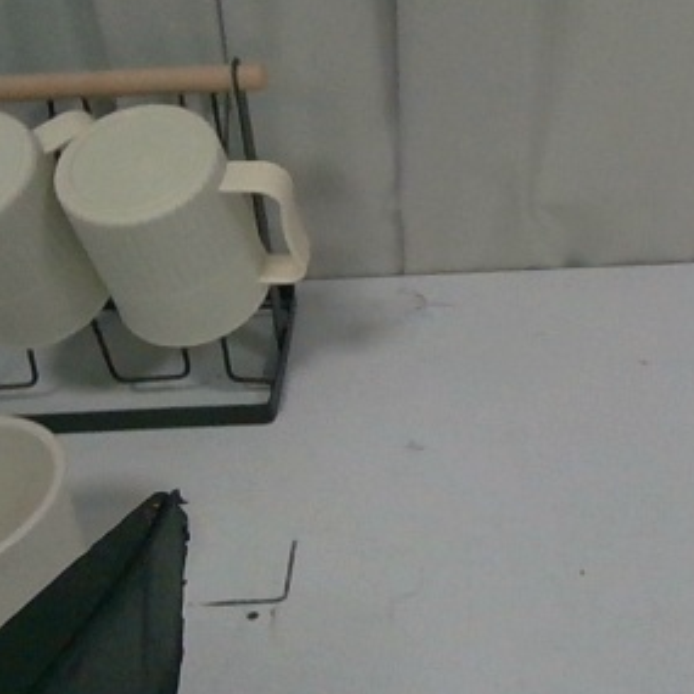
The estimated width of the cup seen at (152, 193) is 94 millimetres.
